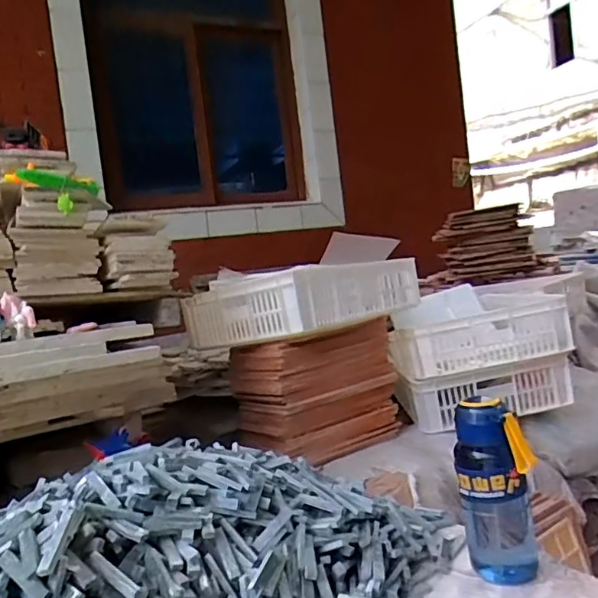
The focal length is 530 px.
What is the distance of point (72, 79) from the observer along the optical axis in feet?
6.665

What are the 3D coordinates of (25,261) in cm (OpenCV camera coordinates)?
(-46.4, -6.4, 90.5)

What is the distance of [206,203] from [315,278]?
1.533m

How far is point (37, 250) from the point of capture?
90.9 centimetres

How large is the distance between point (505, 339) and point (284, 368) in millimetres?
592

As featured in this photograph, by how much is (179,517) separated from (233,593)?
9.5 cm

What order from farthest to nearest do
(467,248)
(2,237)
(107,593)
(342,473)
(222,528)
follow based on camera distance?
(467,248)
(342,473)
(2,237)
(222,528)
(107,593)

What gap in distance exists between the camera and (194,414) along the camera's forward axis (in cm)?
152.3

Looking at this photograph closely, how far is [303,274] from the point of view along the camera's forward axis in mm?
1049

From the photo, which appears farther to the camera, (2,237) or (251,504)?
(2,237)

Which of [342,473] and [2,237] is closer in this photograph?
[2,237]

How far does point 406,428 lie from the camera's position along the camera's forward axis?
4.271 ft

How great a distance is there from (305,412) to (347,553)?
518 mm

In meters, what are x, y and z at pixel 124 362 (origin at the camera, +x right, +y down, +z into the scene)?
(-0.278, 0.101, 0.847)

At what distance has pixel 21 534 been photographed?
1.608ft

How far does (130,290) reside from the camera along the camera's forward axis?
99.2 cm

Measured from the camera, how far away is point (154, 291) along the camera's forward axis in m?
1.031

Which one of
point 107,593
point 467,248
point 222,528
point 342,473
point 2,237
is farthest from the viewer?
point 467,248

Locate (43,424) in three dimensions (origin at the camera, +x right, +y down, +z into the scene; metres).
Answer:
(-0.470, 0.230, 0.982)

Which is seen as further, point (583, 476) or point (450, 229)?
point (450, 229)

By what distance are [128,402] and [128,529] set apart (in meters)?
0.510

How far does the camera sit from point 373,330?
125.4cm

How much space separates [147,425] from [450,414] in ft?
3.059
